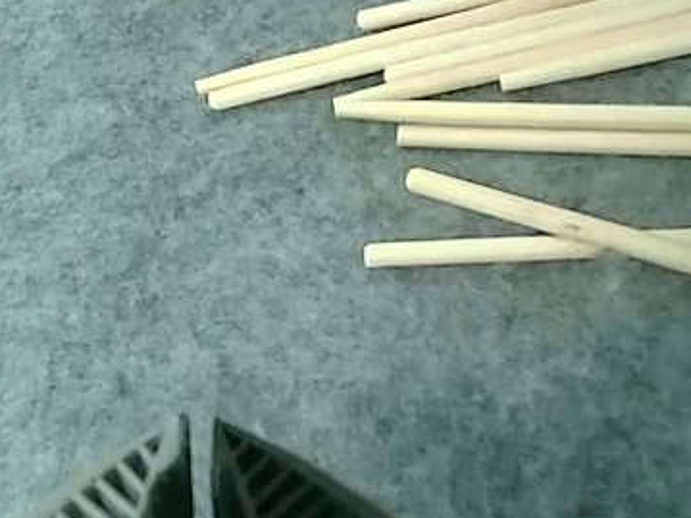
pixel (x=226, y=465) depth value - 0.12m
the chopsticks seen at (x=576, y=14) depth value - 0.22m
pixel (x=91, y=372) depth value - 0.20m
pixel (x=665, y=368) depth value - 0.18m
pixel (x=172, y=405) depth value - 0.19m
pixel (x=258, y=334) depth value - 0.20m
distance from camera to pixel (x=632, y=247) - 0.19m
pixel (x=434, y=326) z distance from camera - 0.19m
